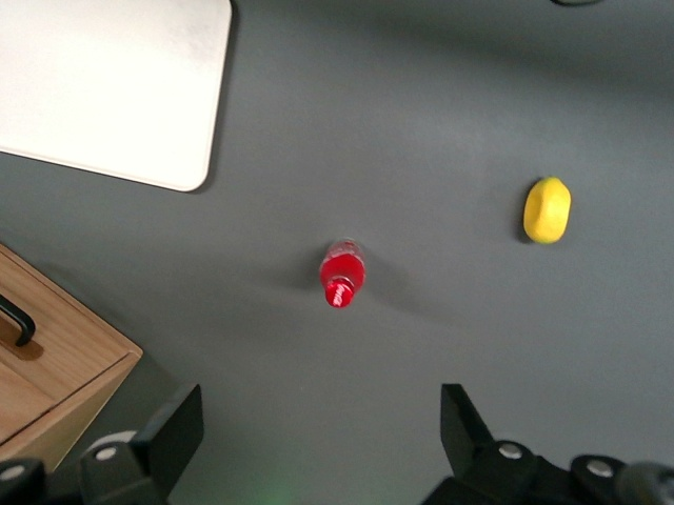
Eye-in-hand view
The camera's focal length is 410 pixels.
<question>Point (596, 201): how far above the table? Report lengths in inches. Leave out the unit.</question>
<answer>0.0</answer>
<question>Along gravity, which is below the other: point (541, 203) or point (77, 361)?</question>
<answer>point (541, 203)</answer>
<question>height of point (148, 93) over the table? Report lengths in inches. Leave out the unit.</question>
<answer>0.0</answer>
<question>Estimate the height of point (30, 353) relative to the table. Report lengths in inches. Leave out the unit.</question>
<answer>5.1</answer>
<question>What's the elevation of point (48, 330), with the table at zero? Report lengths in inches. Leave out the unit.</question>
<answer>3.3</answer>
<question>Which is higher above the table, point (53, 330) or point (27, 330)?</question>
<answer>point (27, 330)</answer>
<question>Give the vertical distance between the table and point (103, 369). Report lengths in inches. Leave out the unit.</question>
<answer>3.1</answer>
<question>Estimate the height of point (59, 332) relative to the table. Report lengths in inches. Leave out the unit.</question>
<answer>2.9</answer>
